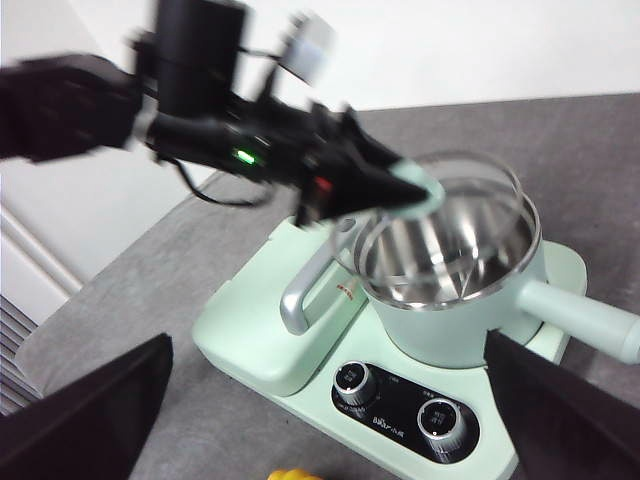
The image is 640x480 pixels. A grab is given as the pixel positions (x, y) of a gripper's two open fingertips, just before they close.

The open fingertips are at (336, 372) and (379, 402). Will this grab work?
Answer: Yes

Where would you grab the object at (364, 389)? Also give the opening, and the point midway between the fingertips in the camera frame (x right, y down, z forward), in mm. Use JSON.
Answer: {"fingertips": [[340, 355], [376, 423]], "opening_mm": 80, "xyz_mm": [26, 132, 400]}

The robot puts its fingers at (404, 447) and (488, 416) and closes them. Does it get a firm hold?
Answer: Yes

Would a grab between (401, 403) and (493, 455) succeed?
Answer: Yes

